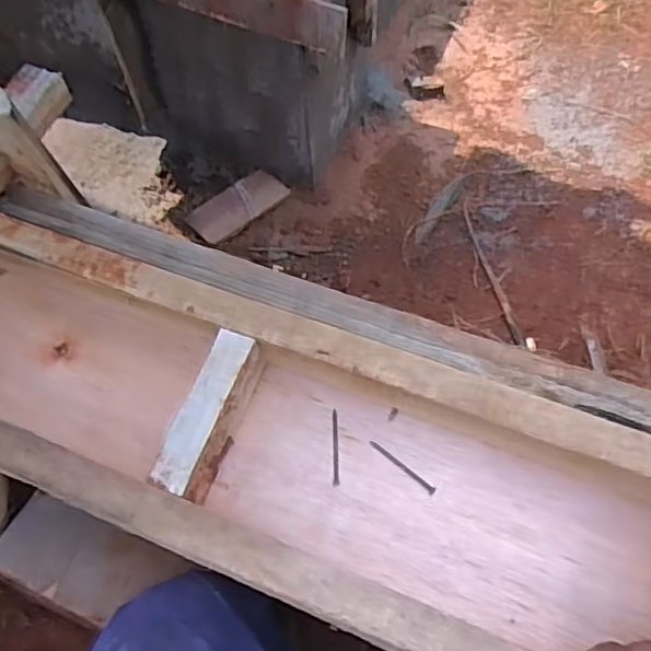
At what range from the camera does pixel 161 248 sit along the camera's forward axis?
715mm

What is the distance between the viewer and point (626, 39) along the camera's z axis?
137.4cm

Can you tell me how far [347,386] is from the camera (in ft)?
2.10

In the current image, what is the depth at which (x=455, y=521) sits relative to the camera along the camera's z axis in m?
0.57

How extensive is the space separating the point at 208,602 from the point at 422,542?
0.619 feet

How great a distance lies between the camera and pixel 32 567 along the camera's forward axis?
0.69 m

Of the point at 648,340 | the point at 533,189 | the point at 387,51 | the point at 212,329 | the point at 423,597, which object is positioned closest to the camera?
the point at 423,597

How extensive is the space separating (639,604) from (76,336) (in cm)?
58.3

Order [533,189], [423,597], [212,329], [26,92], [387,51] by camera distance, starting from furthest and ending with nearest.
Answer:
1. [387,51]
2. [533,189]
3. [26,92]
4. [212,329]
5. [423,597]

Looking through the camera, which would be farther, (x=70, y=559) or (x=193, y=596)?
(x=70, y=559)

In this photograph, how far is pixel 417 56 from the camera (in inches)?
54.25

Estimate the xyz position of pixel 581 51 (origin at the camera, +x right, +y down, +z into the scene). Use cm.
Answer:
(53.3, -56.9, 136.3)

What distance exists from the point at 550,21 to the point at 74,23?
38.62 inches

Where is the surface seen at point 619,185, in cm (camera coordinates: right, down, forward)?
(51.0, -24.3, 113.6)

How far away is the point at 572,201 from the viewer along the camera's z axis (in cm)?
111.1

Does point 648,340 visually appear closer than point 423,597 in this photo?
No

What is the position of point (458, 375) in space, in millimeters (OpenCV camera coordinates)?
(118, 45, 583)

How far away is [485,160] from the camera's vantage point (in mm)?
1219

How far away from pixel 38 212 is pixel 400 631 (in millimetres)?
566

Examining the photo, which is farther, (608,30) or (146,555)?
(608,30)

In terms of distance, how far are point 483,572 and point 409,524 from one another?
0.233 ft

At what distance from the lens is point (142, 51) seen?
1051 millimetres

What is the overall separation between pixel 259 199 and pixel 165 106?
22.2 centimetres
